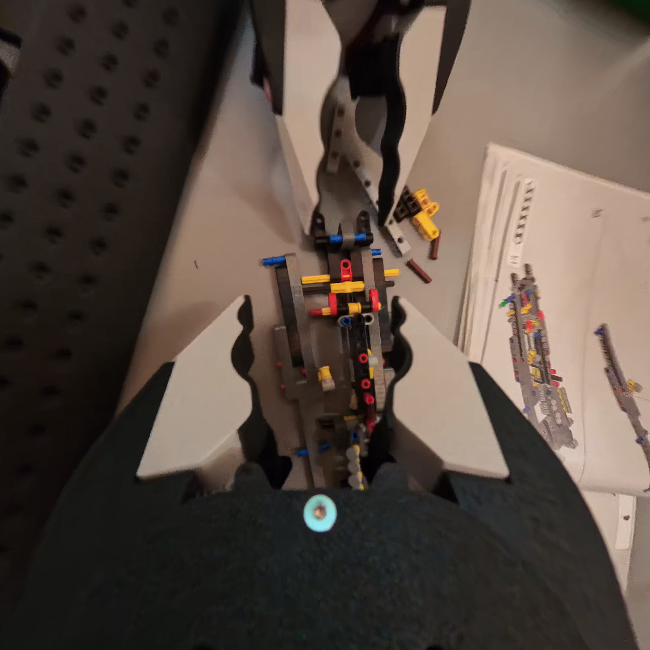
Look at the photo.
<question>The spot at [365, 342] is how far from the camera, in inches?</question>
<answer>That's 6.9 in.</answer>
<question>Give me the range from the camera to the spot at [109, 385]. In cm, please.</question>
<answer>Its depth is about 16.7 cm.</answer>
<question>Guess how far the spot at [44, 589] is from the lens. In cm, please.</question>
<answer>It's 4.4 cm away.</answer>
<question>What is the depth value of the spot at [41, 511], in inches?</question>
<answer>About 6.0 in from the camera.</answer>
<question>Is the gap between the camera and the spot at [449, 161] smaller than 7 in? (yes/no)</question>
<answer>No.</answer>
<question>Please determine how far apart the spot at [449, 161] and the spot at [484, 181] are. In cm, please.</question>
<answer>Looks like 3.5 cm.</answer>
